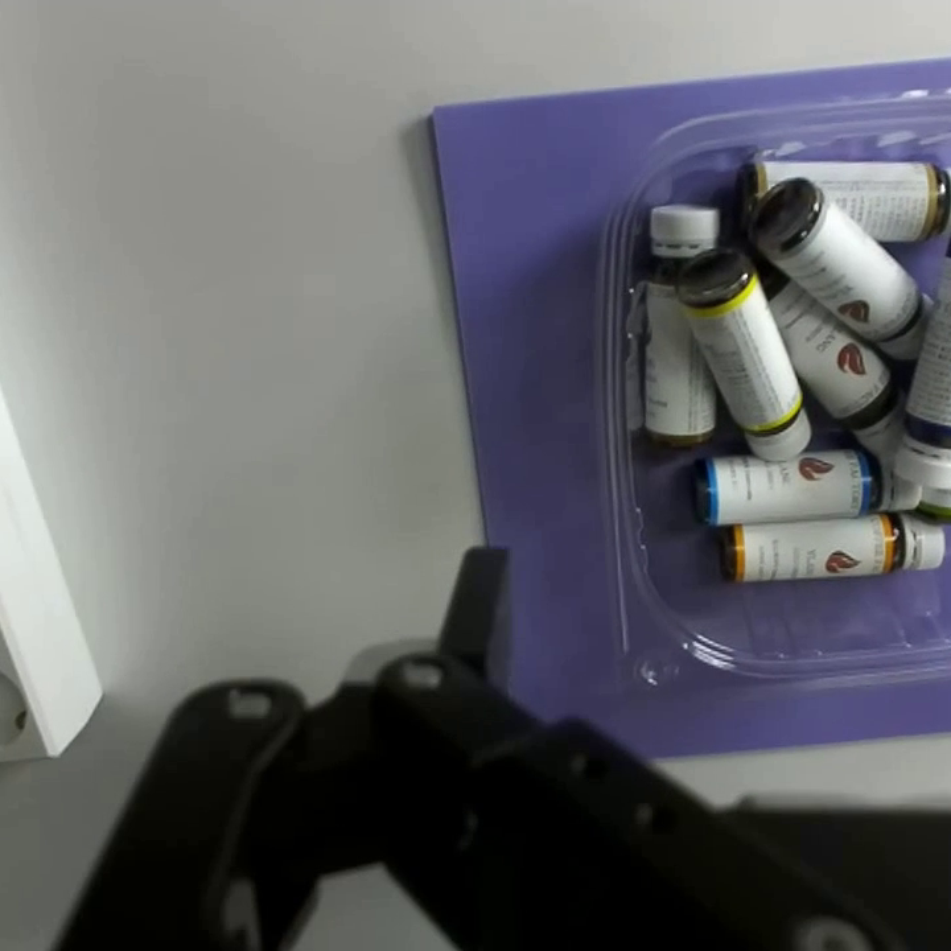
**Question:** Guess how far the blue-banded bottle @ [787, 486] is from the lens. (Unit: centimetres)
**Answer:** Somewhere near 33.2 centimetres.

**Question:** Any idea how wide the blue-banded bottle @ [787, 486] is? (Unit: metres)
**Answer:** roughly 0.023 metres

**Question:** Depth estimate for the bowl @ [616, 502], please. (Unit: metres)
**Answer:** That's 0.358 metres.

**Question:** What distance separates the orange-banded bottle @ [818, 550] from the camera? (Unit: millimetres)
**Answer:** Roughly 341 millimetres.

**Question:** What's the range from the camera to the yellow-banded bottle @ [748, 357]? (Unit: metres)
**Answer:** Somewhere near 0.296 metres.

